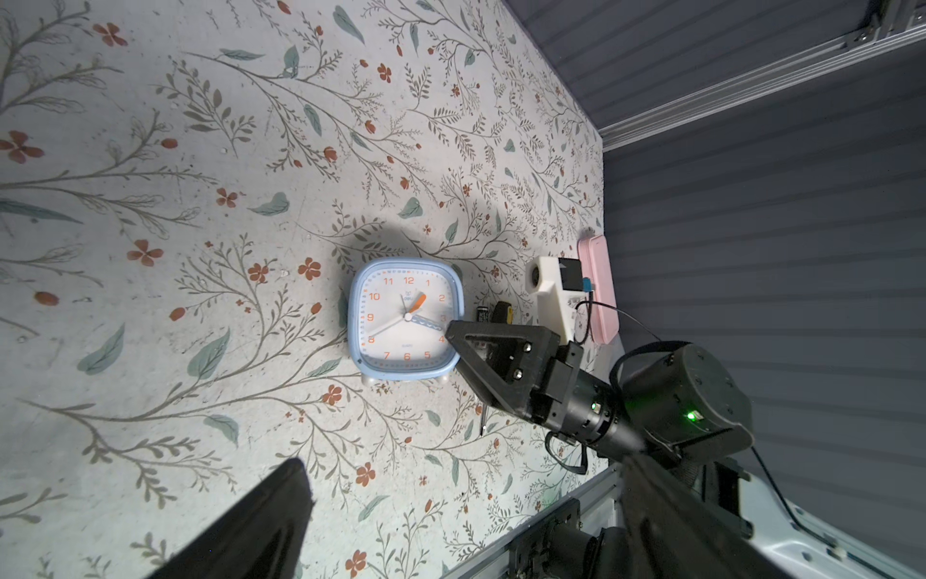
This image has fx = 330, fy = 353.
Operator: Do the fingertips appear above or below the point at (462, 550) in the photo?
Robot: above
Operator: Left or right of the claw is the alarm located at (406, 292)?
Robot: left
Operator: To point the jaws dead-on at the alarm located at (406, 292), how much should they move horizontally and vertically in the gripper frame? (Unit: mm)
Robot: 42 to the left / 27 down
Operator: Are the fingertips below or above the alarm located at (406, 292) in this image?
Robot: below
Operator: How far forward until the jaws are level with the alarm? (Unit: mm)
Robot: 161
